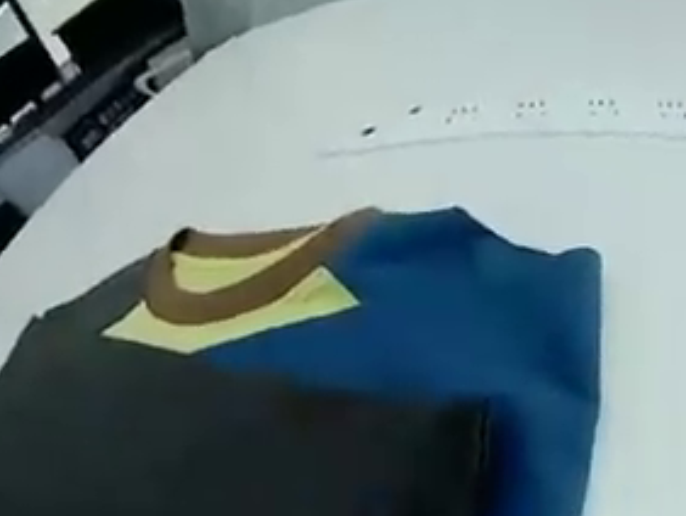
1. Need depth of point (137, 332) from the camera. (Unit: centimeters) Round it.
25 centimeters
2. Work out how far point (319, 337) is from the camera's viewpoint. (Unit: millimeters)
187 millimeters
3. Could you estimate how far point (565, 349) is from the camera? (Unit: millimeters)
143 millimeters
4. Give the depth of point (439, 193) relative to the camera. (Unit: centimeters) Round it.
24 centimeters
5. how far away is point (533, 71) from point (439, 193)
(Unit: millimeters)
160 millimeters
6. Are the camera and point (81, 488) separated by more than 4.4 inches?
yes
